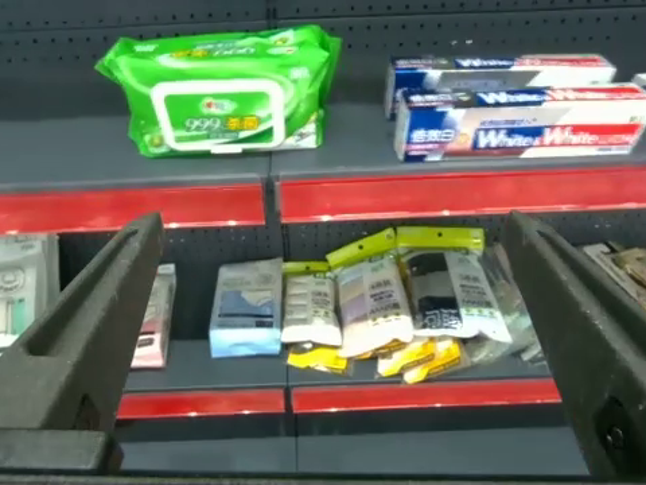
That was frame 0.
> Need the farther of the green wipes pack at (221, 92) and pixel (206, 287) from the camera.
pixel (206, 287)
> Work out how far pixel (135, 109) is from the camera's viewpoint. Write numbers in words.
forty centimetres
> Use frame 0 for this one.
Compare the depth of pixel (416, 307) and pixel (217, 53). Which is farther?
pixel (416, 307)
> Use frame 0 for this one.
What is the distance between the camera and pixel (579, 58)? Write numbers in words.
fifty centimetres
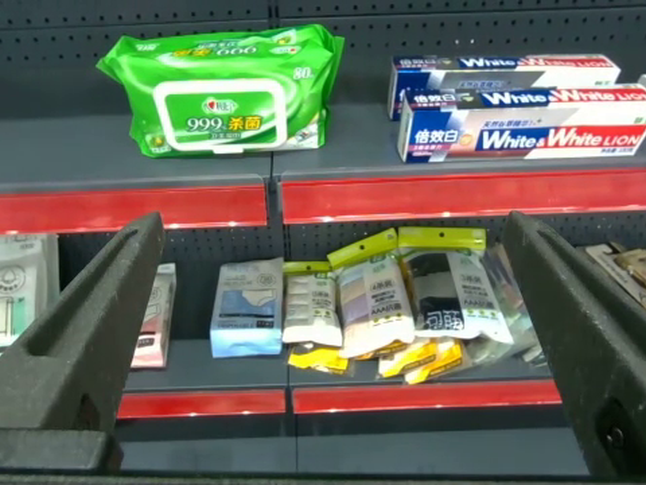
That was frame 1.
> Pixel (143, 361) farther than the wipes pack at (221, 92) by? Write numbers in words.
thirty-four centimetres
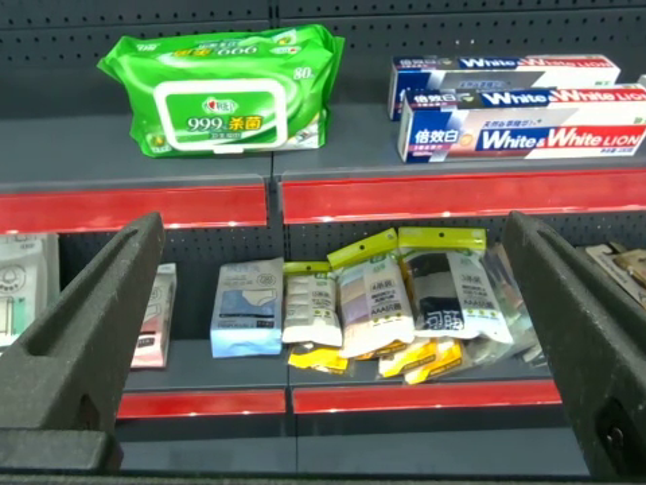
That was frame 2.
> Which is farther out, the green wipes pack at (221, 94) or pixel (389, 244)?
pixel (389, 244)
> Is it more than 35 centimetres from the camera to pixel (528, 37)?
yes
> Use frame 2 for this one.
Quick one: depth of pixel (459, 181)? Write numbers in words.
forty-three centimetres
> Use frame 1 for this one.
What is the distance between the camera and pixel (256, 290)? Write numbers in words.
eighty-one centimetres
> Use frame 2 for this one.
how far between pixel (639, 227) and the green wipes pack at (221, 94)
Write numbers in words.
ninety-two centimetres
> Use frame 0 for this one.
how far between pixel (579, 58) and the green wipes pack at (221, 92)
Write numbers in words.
thirty-nine centimetres
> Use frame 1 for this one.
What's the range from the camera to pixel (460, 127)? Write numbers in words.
forty-one centimetres
